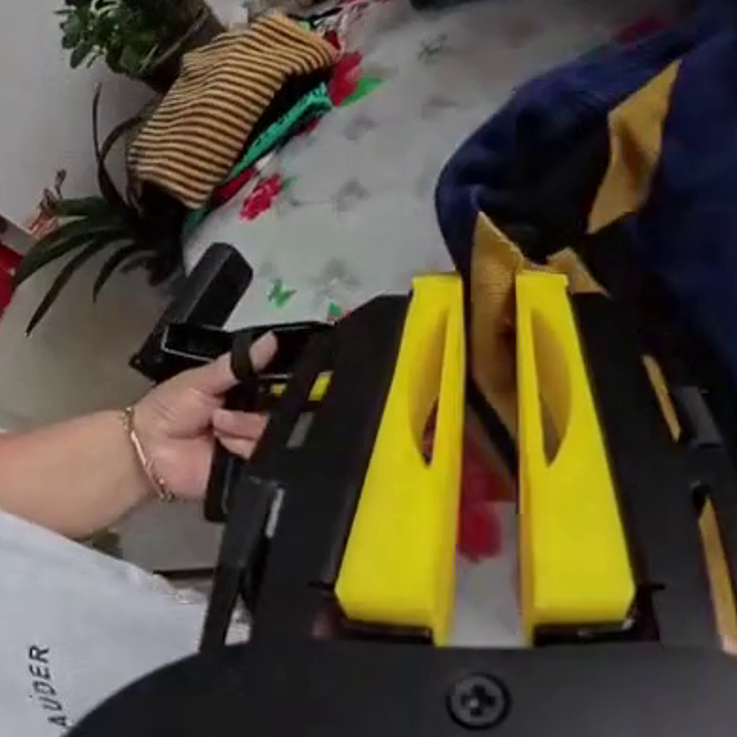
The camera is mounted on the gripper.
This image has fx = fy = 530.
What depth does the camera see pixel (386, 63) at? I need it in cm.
Approximately 69.1 centimeters.
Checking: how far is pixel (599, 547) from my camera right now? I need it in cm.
Looks like 6.4 centimeters.
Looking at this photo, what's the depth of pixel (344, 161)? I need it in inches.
Somewhere near 25.0 inches.
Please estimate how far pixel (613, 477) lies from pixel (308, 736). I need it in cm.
5.2 centimeters or so.
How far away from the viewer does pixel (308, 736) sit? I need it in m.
I'd estimate 0.049 meters.
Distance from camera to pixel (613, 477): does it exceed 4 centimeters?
yes
